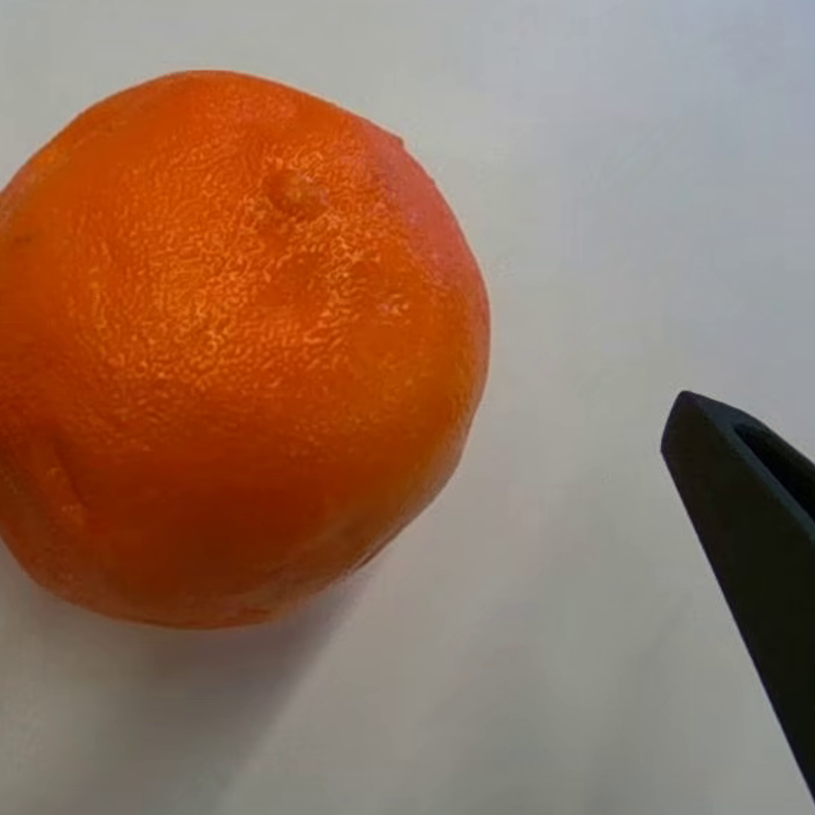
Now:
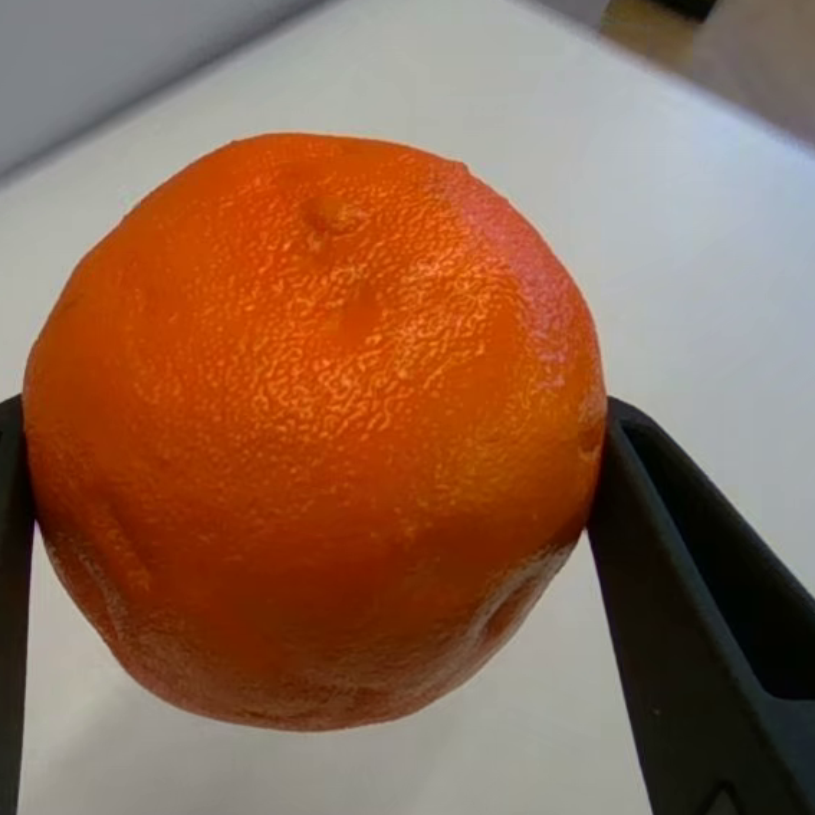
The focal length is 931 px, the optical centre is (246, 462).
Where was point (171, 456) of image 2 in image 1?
moved
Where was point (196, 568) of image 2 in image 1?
on the gripper
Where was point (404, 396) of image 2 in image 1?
moved
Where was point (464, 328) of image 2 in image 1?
moved
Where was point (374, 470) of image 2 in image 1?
moved
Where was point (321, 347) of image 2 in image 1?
moved
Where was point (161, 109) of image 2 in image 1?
out of view
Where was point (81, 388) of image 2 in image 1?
on the gripper
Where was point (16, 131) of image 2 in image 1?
out of view
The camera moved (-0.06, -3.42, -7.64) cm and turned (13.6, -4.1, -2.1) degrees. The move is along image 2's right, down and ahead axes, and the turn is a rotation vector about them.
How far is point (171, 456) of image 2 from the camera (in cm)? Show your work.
In image 1: it moved, so can't triangulate
Depth by eye: about 9.0 cm
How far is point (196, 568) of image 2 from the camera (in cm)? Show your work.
In image 1: it moves with the camera, so can't triangulate
Depth by eye: about 9.2 cm
